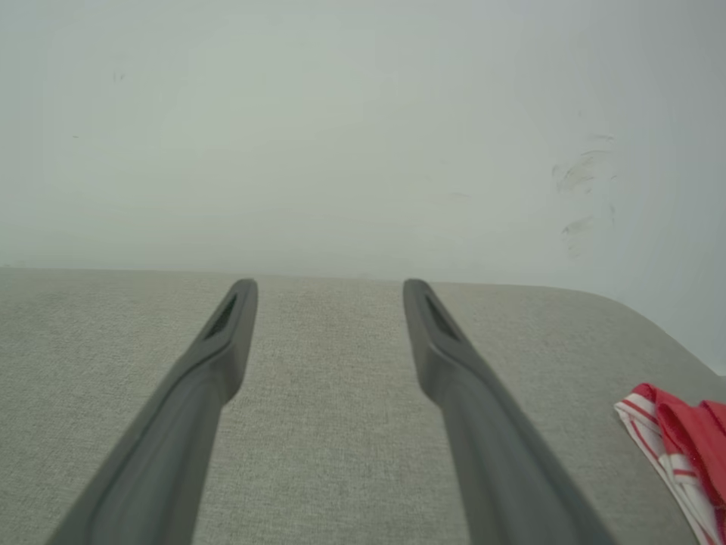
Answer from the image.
spatial distance point <319, 123> to the garment at <721, 462>: 56.7cm
point <28, 221> camera range: 64.8cm
dist point <634, 244> to point <191, 481>: 77.7cm
point <17, 409> depth (from camera): 24.3cm
